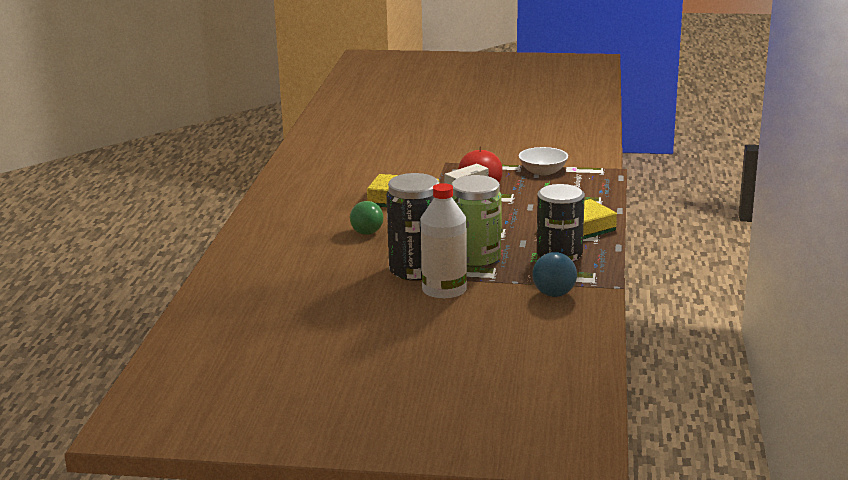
Operator: whats closer to the camera the jar at column 480, row 217 or the bowl at column 543, row 160
1) the bowl
2) the jar
Robot: 2
Operator: From the camera, how far is the bottle at column 443, row 246?
1) 6 ft
2) 3 ft
Robot: 1
Operator: Please report the distance between the lens and pixel column 583, row 200.
1) 7 ft
2) 66 ft
3) 14 ft
4) 31 ft
Robot: 1
Operator: What's the distance to the ball at column 366, row 217 from the camera position?
1) 7 ft
2) 14 ft
3) 3 ft
Robot: 1
Operator: Please determine whether pixel column 97, row 269 is closer to the camera than pixel column 766, row 196.
1) Yes
2) No
Robot: 2
